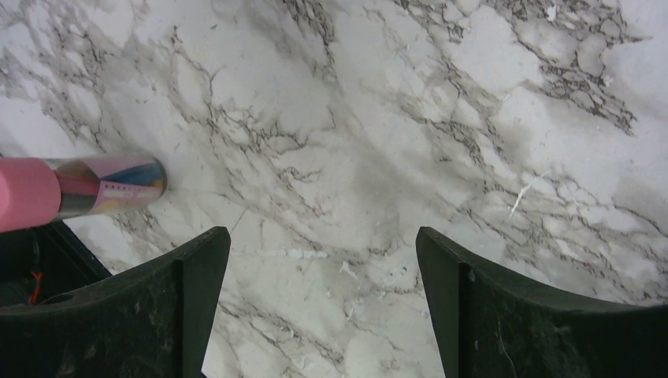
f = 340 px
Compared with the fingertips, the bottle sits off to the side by 0.165 m to the left.
